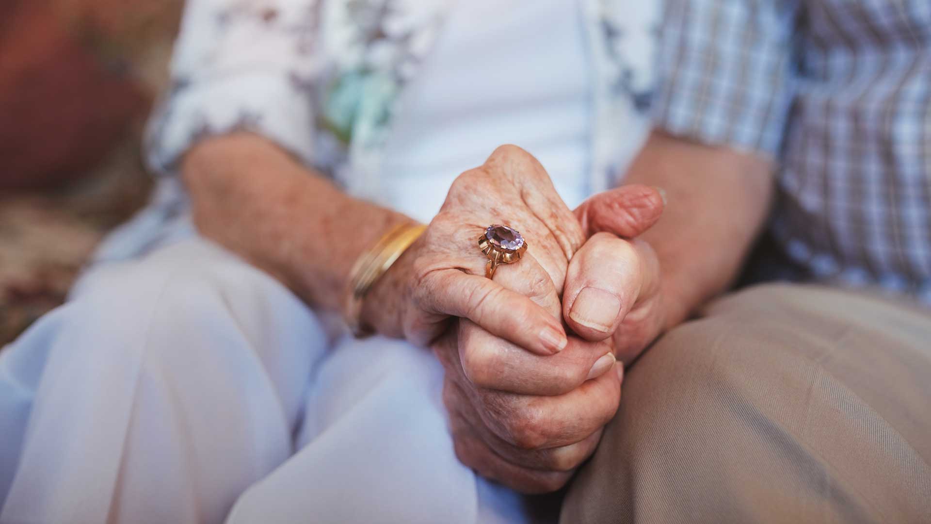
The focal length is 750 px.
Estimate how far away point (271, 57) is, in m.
0.518
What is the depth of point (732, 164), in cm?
52.1
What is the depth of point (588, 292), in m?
0.309
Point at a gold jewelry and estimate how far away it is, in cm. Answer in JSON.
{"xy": [376, 270], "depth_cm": 38.2}
